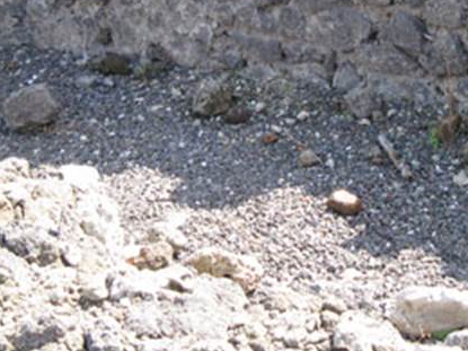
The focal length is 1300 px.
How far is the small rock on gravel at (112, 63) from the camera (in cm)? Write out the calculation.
Endpoints: (92, 63), (132, 63)
Real size ≈ 18.2 cm
Apparent size = 132 - 92 = 40 px
Depth = focal length × real size / apparent size = 1300 × 18.2 / 40 = 591.5 cm
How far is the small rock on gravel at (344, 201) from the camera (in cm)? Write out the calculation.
Endpoints: (325, 203), (362, 203)
Real size ≈ 13.0 cm
Apparent size = 362 - 325 = 37 px
Depth = focal length × real size / apparent size = 1300 × 13.0 / 37 = 456.8 cm
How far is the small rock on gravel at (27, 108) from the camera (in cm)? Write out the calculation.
Endpoints: (1, 108), (61, 108)
Real size ≈ 25.1 cm
Apparent size = 61 - 1 = 60 px
Depth = focal length × real size / apparent size = 1300 × 25.1 / 60 = 543.8 cm
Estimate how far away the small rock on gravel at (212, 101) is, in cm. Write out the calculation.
Endpoints: (191, 99), (235, 99)
Real size ≈ 18.5 cm
Apparent size = 235 - 191 = 44 px
Depth = focal length × real size / apparent size = 1300 × 18.5 / 44 = 546.6 cm
